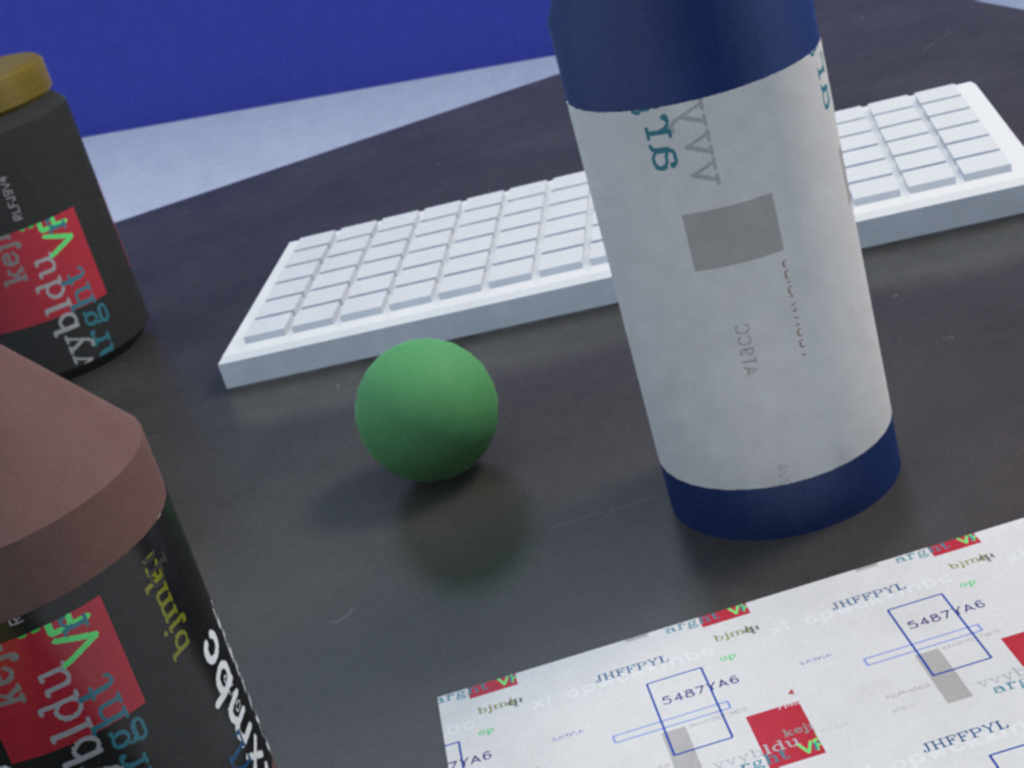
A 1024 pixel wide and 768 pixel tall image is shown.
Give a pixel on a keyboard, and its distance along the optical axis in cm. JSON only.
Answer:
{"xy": [559, 249], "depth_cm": 59.7}

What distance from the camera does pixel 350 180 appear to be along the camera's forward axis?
0.837 meters

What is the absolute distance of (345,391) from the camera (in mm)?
571

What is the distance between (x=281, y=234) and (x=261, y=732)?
463mm

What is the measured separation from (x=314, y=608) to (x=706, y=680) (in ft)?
0.406

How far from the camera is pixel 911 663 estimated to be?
1.124ft

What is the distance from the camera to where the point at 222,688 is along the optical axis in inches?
12.80

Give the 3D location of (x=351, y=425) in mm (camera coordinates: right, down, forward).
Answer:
(-54, 14, 541)

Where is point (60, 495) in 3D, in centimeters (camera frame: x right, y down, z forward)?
(-8.2, 2.0, 29.1)

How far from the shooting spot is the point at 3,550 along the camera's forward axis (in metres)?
0.284

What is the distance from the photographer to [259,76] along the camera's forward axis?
4.351 metres

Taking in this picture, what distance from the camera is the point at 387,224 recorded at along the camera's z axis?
0.685m

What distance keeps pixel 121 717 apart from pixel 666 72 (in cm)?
17.8

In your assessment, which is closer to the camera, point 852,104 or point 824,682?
point 824,682

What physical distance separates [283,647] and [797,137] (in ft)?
0.604

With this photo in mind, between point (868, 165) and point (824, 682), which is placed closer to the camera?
point (824, 682)

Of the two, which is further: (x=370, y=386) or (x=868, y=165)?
(x=868, y=165)

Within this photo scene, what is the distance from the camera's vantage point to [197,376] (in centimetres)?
62.6
